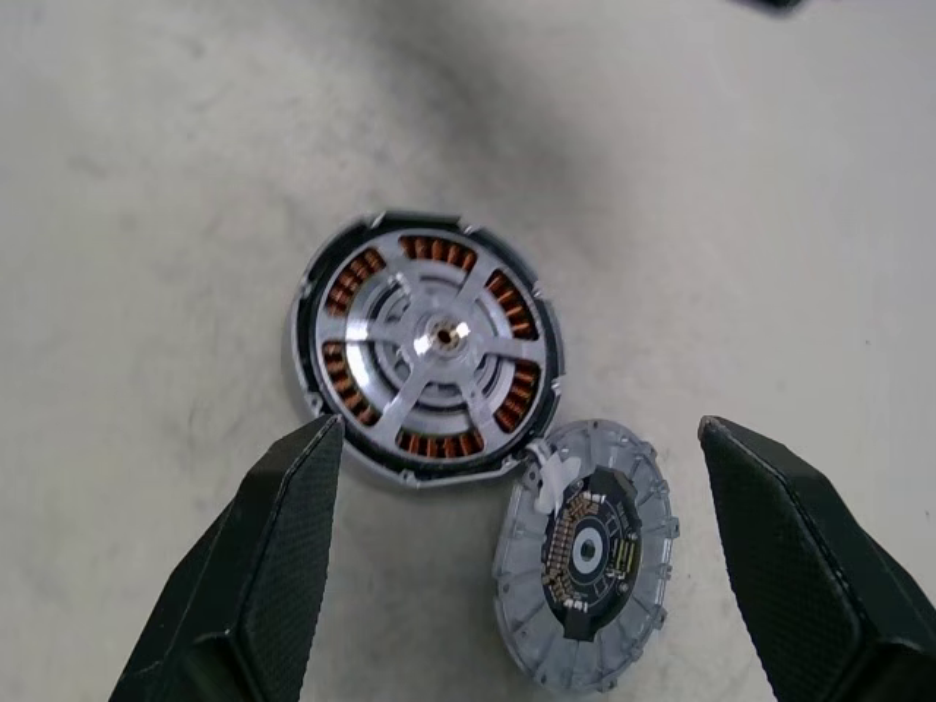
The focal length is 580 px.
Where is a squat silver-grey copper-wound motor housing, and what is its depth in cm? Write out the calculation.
Pixel: (427, 340)
Edge pixels: (334, 237), (657, 628)
Apparent size = sqrt((657 - 334)^2 + (628 - 237)^2) = 507 px
Physical size ≈ 16.3 cm
Distance = focal length * physical size / apparent size = 580 * 16.3 / 507 = 18.6 cm
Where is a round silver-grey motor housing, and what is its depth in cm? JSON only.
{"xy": [582, 569], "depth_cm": 17.7}
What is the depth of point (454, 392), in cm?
18.6
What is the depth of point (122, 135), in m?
0.19
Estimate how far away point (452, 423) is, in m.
0.18
